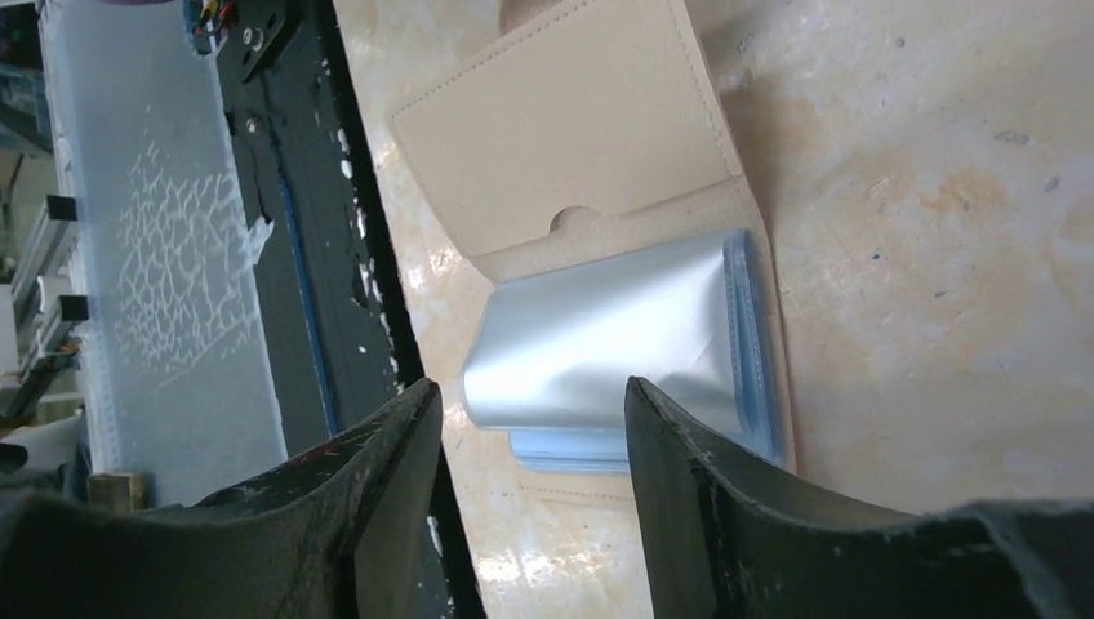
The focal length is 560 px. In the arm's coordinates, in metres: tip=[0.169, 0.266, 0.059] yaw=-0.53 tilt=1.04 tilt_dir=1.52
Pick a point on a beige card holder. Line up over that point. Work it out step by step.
Beige card holder: pixel (564, 141)
Where the gripper would land: (588, 380)
Error right in the image ≈ -0.004 m
Error up in the image ≈ 0.073 m
Image right, in the arm's axes = (cos(yaw), sin(yaw)) = (cos(-0.53), sin(-0.53)) = (0.863, -0.506)
Image up, in the arm's axes = (-sin(yaw), cos(yaw)) = (0.506, 0.863)
Move = error right × image right + error up × image up = -0.004 × (0.863, -0.506) + 0.073 × (0.506, 0.863) = (0.033, 0.065) m
Target = tip + move = (0.169, 0.266) + (0.033, 0.065) = (0.202, 0.331) m
Distance to move = √(0.033² + 0.065²) = 0.073 m
Lined up before the move (within 0.02 m)? 0.073 ≥ 0.02, so no
